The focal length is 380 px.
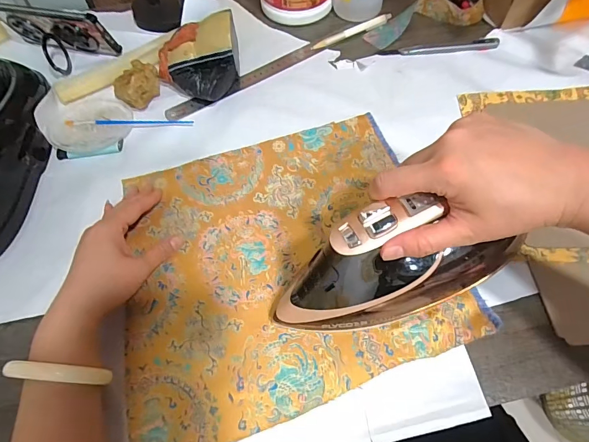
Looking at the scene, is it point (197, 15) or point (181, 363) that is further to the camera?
point (197, 15)

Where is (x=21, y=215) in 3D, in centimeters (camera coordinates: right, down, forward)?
(-31.2, -0.6, 43.5)

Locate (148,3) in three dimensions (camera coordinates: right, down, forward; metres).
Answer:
(-0.235, -0.349, 0.610)

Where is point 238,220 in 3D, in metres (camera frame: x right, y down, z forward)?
(-0.064, 0.000, 0.431)

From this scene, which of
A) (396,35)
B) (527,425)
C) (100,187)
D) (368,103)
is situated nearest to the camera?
(100,187)

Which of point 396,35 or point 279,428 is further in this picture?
point 396,35

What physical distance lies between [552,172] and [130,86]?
473 millimetres

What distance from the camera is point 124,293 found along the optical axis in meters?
0.356

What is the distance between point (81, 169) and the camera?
46.7 cm

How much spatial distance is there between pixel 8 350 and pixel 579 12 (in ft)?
2.801

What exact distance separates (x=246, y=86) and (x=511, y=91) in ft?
1.165

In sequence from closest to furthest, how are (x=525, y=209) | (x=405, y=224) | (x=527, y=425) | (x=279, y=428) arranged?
(x=525, y=209), (x=405, y=224), (x=279, y=428), (x=527, y=425)

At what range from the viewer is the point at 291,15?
0.601 metres

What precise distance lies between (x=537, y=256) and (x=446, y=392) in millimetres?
172

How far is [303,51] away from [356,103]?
0.128 meters

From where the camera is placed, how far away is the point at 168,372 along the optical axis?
354 millimetres

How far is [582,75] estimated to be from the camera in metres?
0.506

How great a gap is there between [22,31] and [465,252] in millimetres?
682

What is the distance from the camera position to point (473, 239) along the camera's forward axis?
25.8 cm

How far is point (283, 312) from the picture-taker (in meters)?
0.358

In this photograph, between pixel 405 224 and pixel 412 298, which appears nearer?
pixel 405 224

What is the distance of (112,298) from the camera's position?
1.134 feet

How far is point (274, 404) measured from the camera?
33.8 centimetres
